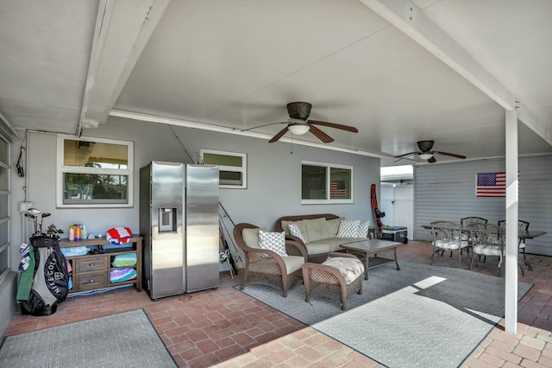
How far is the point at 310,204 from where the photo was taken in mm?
7109

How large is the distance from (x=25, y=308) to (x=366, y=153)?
296 inches

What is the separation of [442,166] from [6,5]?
1026cm

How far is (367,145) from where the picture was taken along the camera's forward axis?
718cm

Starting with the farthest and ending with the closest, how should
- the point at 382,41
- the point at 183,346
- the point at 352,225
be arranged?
the point at 352,225 > the point at 183,346 > the point at 382,41

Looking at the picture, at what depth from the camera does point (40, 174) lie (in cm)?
405

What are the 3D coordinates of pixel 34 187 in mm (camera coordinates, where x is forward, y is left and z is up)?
(4012, 3231, -40)

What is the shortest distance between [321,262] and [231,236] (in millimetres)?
1745

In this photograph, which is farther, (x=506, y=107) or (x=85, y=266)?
(x=85, y=266)

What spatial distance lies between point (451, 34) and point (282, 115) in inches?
106

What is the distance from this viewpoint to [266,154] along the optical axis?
6.24 m

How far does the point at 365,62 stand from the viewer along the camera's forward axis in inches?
107

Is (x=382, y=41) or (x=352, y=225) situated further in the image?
(x=352, y=225)

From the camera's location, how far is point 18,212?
390cm

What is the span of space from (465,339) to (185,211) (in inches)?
140

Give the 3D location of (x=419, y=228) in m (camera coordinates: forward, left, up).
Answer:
(9.84, -4.71, -1.46)

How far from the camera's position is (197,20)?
2.07 metres

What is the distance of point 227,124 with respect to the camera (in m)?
5.20

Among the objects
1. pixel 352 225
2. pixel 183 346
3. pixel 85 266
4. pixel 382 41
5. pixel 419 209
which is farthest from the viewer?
pixel 419 209

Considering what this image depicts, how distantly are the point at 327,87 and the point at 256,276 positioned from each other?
2833 mm

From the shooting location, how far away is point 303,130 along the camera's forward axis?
4.05 meters

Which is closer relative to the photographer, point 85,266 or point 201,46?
point 201,46

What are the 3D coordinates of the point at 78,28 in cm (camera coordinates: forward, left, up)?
(168, 110, 87)
